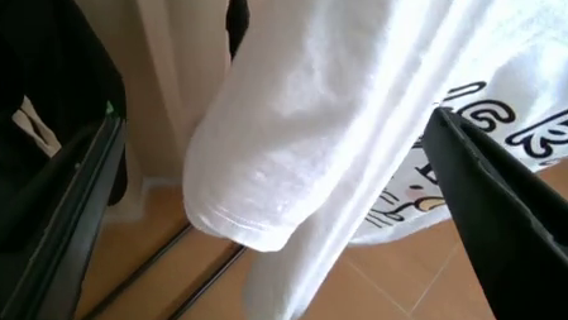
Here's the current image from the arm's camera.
Camera distance of the point at <401, 300> (centimetres)? Just the number.
121
The point at <6, 138> further away than the point at <344, 304>?
no
300 centimeters: is the point at <426, 295> farther than that from the camera?
no
Estimate how far from the lens the point at <146, 251> is. (Unit: centimetres) Just the number.
121
